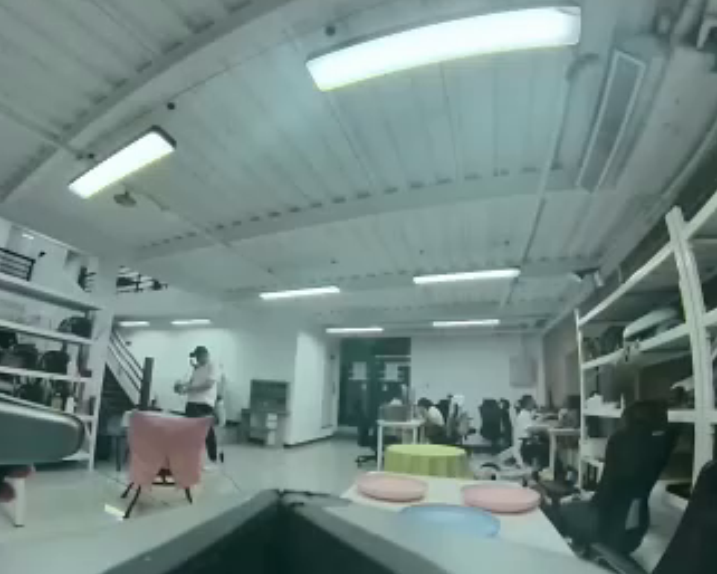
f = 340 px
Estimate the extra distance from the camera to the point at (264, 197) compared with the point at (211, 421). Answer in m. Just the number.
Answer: 0.84
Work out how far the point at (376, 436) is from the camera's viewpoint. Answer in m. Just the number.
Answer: 5.33
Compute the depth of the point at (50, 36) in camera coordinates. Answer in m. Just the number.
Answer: 1.21
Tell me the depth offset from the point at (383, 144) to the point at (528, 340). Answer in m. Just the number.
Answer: 3.56
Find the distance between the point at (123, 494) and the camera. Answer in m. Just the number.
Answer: 2.13
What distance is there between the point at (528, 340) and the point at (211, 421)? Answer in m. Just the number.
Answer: 5.70
